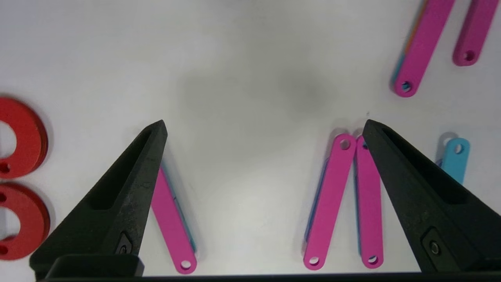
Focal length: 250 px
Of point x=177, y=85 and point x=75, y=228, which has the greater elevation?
point x=75, y=228
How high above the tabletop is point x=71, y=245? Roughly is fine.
16 centimetres
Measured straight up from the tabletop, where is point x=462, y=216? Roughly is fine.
16 centimetres
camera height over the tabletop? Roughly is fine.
22 centimetres
